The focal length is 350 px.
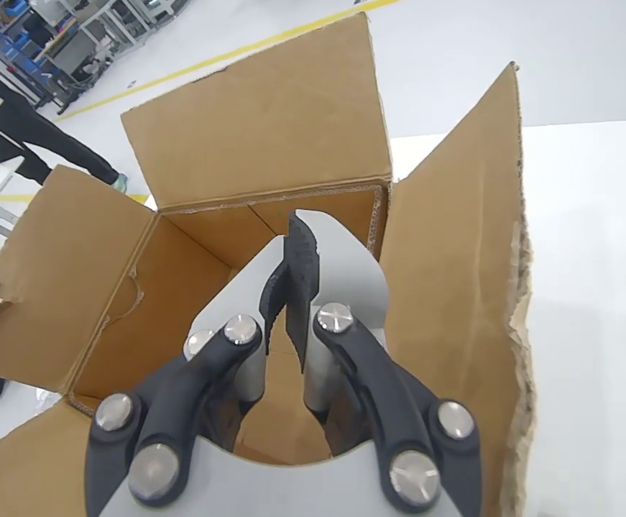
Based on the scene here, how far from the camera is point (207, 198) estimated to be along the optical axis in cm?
36.2

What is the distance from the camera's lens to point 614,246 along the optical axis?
12.48 inches

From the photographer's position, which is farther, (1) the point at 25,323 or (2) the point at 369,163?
(1) the point at 25,323

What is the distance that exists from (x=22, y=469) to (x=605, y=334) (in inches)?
19.08

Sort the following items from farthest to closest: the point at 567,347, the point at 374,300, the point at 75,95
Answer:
the point at 75,95 > the point at 567,347 > the point at 374,300

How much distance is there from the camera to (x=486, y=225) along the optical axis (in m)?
0.140

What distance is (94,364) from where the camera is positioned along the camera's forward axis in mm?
359

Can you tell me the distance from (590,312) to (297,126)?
0.301m

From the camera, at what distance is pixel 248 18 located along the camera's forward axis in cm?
289.5

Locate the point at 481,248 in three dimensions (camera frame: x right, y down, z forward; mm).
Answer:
(67, -4, 140)

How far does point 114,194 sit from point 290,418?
319mm

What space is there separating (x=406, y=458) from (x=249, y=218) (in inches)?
12.65

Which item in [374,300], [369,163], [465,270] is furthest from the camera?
[369,163]

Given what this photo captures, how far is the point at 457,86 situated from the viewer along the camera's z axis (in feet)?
4.540

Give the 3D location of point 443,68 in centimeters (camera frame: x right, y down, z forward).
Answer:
(57.1, -83.4, 147.1)

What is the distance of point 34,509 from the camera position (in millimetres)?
219

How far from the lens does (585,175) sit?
358 millimetres

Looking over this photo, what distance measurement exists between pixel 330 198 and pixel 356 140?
5.6 centimetres

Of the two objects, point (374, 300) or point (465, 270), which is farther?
point (465, 270)

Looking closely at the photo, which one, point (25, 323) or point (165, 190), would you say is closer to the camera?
point (25, 323)

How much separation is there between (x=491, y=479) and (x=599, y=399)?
0.817ft

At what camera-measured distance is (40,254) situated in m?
0.325

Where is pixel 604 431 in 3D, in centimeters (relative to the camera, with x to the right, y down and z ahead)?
(22.4, 13.3, 26.5)
